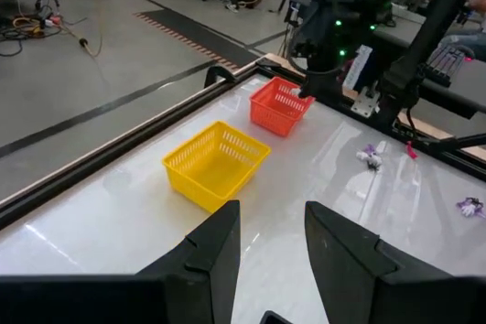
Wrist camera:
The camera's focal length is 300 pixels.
Question: How far the fingers are from the yellow basket near <212, 164>?
A) 72.8 cm B) 41.5 cm
Answer: B

